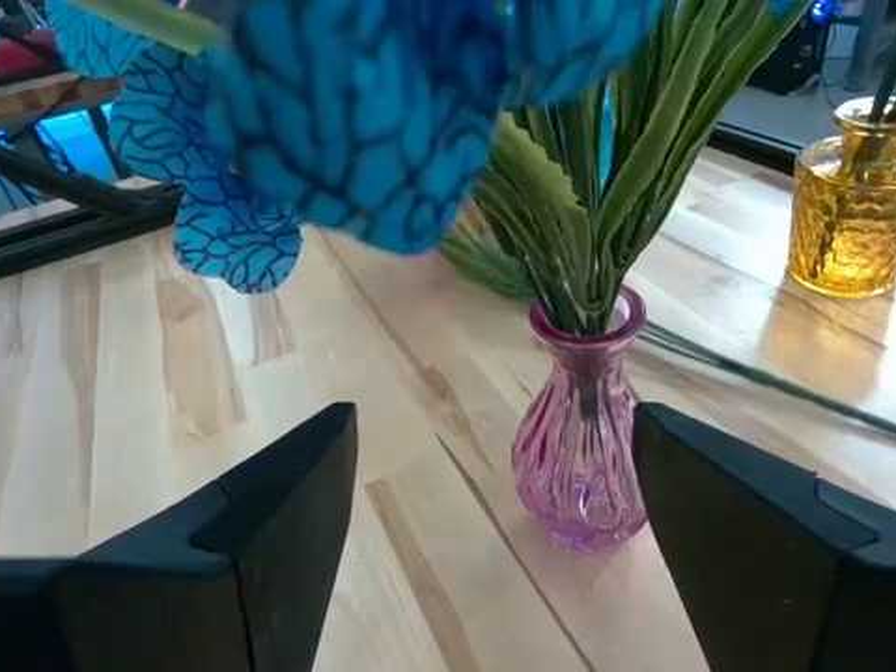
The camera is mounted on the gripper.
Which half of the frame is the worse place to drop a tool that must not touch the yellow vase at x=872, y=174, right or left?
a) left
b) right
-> b)
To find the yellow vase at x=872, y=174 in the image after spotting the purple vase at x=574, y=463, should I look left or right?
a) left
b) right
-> b)
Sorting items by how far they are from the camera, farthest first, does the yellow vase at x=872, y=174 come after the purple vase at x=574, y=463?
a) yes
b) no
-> b)
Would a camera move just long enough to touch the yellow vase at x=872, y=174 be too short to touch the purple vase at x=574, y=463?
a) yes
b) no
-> b)
